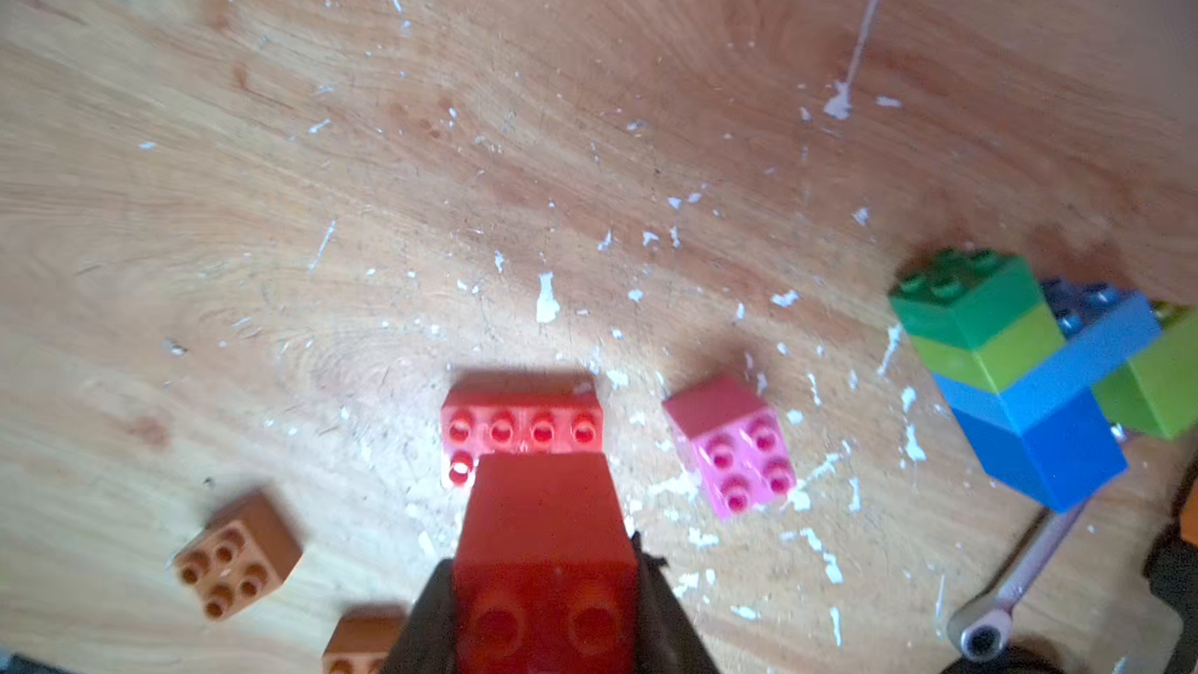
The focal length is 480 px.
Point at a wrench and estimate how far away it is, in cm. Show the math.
Pixel: (1021, 581)
Edges: (961, 653), (1082, 511)
Size in pixels = √((1082 − 961)² + (653 − 511)²) = 187 px
True size ≈ 8.2 cm
Depth = focal length × true size ÷ size in pixels = 480 × 8.2 ÷ 187 = 21.0 cm
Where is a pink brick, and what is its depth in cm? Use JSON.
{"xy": [728, 454], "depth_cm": 17.2}
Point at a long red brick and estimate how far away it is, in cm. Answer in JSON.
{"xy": [522, 417], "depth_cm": 19.2}
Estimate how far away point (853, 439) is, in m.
0.216
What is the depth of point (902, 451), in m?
0.218
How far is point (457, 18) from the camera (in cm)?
18.4
